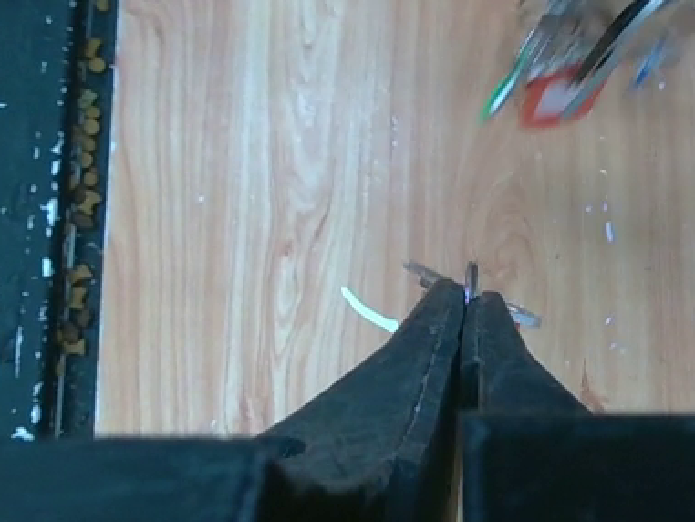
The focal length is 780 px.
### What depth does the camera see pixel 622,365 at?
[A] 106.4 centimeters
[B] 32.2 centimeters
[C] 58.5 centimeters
[B] 32.2 centimeters

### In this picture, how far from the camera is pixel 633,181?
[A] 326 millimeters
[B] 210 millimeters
[A] 326 millimeters

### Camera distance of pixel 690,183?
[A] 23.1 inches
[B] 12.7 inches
[B] 12.7 inches

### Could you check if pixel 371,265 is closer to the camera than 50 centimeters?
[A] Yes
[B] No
[A] Yes

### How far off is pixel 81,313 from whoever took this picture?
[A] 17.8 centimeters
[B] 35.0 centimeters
[B] 35.0 centimeters

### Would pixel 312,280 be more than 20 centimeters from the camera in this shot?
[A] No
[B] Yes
[B] Yes

